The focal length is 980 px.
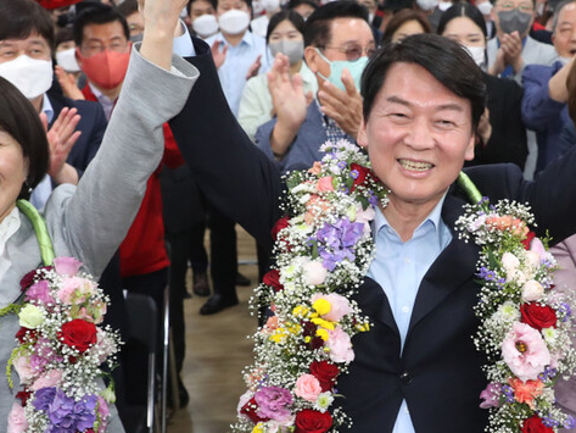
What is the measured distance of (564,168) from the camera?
78.9 inches

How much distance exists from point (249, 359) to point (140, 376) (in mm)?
2158

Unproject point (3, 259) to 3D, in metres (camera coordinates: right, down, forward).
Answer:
(-0.60, 0.09, 2.01)

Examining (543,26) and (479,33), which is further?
(543,26)

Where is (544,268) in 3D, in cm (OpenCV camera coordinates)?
(51, 11, 202)

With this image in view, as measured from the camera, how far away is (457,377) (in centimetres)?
196

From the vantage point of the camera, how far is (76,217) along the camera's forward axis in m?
2.03

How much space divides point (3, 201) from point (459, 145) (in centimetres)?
93

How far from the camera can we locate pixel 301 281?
6.37ft

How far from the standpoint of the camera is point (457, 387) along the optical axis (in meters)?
1.95

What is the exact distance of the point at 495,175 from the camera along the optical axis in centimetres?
216

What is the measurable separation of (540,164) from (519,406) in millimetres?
2866

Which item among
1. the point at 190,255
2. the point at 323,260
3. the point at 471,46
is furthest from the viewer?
the point at 190,255

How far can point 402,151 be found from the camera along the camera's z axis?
1.94 meters

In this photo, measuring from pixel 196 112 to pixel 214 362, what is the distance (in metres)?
4.19

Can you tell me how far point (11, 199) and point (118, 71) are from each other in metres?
2.51

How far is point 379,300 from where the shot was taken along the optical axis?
1941 millimetres

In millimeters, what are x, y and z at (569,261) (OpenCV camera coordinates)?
(669, 109, 2399)

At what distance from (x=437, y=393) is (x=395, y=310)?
0.18 m

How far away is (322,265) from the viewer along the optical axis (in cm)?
193

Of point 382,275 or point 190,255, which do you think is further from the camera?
point 190,255

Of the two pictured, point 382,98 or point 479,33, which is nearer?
point 382,98

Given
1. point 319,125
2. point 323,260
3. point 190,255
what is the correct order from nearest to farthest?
point 323,260 < point 319,125 < point 190,255
